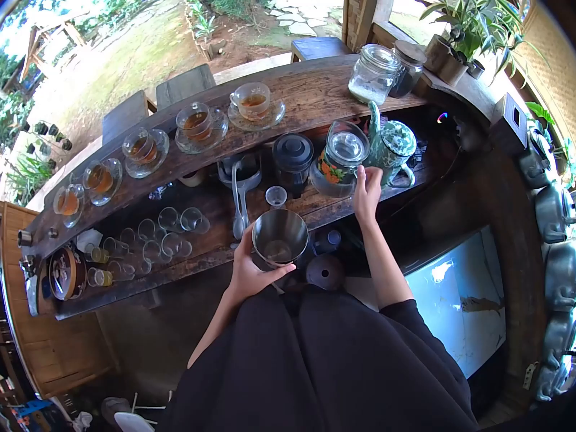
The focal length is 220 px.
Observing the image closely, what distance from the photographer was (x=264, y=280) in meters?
0.36

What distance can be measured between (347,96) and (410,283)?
574 millimetres

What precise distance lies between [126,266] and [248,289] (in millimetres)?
474

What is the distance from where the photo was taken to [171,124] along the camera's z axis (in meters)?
0.51

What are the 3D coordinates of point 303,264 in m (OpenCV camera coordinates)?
(0.086, 0.266, 1.208)

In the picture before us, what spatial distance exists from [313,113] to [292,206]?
10.01 inches

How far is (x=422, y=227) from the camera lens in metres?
1.08

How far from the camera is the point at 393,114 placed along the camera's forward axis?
0.62 m

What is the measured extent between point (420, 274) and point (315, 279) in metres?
0.71

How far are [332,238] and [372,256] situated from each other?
653mm

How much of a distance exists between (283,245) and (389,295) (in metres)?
0.24

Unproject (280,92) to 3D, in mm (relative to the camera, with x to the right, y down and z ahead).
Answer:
(-15, -330, 527)

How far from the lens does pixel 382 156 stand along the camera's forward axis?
1.579ft

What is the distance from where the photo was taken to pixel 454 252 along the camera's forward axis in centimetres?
60.6

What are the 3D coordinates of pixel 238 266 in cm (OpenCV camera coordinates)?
(-8.1, 8.4, 35.6)

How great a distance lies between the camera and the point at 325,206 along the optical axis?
0.61 m

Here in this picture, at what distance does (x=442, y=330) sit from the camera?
53.0cm

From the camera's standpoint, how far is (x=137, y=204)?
593 millimetres
